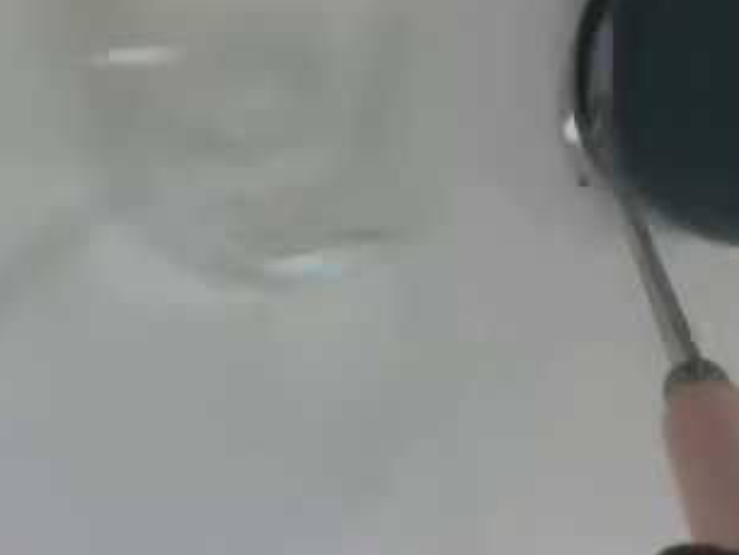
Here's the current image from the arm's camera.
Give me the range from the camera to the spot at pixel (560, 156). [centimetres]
It's roughly 32.6 centimetres from the lens.
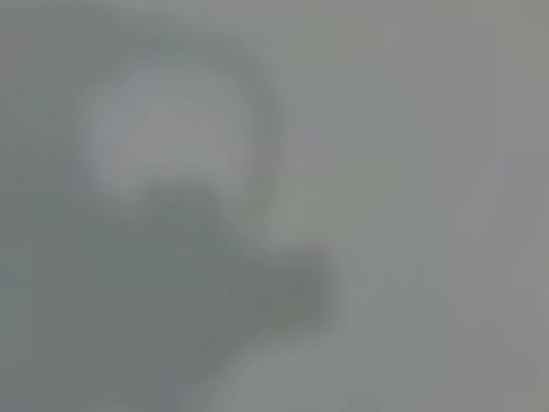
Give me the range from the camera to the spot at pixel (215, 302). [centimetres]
It's roughly 37.9 centimetres from the lens.
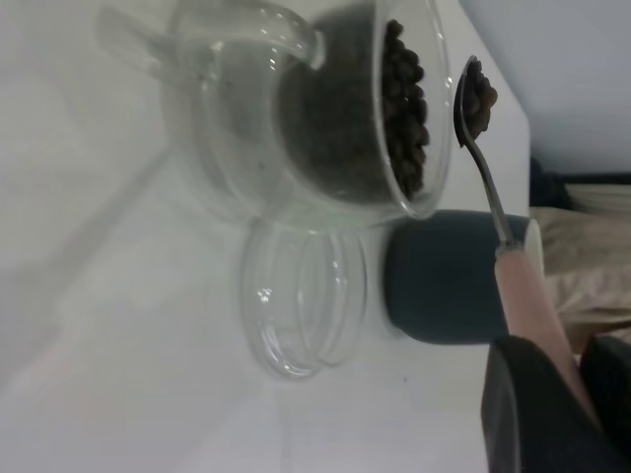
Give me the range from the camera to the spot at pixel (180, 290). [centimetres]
It's roughly 22.6 centimetres from the lens.
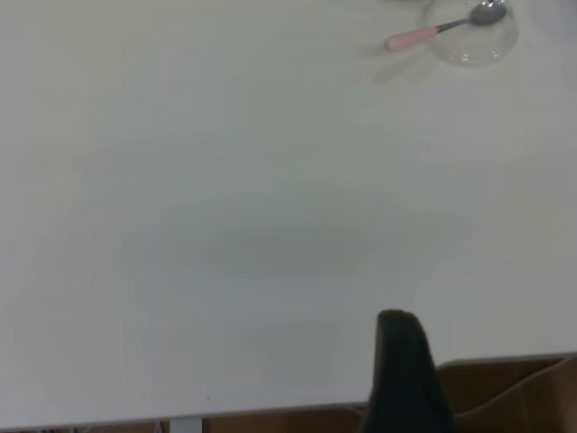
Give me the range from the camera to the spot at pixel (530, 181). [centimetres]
It's roughly 51.7 centimetres from the lens.
